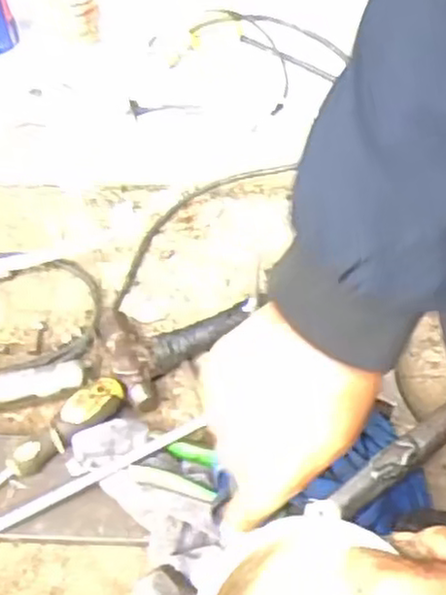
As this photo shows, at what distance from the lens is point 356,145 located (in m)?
0.310

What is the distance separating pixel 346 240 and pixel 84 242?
50.7 centimetres

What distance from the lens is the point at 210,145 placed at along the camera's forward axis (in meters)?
0.781

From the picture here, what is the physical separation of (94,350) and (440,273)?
0.453 metres

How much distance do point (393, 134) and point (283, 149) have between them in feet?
1.612

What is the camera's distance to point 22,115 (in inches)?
30.45

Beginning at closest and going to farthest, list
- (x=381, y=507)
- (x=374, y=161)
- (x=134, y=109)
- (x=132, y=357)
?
(x=374, y=161) < (x=381, y=507) < (x=132, y=357) < (x=134, y=109)

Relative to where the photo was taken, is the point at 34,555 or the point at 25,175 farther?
the point at 25,175

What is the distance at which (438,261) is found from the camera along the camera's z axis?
1.035 ft

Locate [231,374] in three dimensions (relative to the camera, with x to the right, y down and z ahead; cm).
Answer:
(0.5, 4.2, 39.5)

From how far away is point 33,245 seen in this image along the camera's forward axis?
2.554 ft

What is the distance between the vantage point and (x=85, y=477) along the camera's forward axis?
60.9cm

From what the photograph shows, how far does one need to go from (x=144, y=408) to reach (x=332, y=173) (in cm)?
39.3

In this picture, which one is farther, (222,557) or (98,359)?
(98,359)

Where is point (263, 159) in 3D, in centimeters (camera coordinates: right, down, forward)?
(4.6, -15.4, 79.0)

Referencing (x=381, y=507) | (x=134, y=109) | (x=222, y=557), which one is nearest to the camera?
(x=222, y=557)

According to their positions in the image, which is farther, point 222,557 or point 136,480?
point 136,480

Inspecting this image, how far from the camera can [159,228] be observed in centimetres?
79.6

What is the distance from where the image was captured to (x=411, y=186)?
0.990 feet

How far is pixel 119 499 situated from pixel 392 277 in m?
0.369

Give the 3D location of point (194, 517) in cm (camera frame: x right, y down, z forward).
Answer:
(-2.1, 17.4, 57.9)

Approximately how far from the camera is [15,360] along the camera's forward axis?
0.705 meters

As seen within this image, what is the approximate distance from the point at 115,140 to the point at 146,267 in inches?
5.66
